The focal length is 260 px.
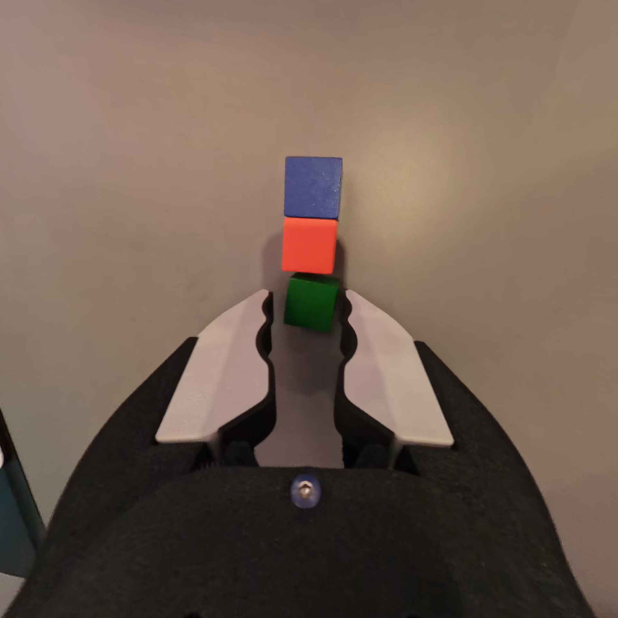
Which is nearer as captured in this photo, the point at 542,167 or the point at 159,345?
the point at 542,167

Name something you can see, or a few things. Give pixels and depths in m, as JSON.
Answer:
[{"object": "blue cube", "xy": [313, 187], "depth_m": 0.115}, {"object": "green cube", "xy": [310, 303], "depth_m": 0.132}, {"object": "orange cube", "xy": [308, 245], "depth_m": 0.123}]

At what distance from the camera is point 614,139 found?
11.6 centimetres

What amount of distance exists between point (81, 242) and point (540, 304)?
0.276 metres

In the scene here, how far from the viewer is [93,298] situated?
17.8cm

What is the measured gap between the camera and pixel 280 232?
0.148 metres

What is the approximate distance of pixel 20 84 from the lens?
14.4 cm

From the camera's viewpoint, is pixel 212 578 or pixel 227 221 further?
pixel 227 221

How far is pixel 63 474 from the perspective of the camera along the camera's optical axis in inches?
9.30

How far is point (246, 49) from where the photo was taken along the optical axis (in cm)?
12.5

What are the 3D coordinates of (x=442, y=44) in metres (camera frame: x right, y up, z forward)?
(0.059, 0.117, 0.115)

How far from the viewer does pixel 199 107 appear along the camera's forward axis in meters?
0.135

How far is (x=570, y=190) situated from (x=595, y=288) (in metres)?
0.052

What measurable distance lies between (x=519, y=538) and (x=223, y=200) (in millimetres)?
169

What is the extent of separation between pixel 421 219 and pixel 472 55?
7.0cm

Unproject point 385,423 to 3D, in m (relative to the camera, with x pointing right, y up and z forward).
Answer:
(0.020, -0.029, 0.066)

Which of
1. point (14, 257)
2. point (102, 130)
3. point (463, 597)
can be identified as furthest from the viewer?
point (14, 257)

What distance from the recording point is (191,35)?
12.7cm
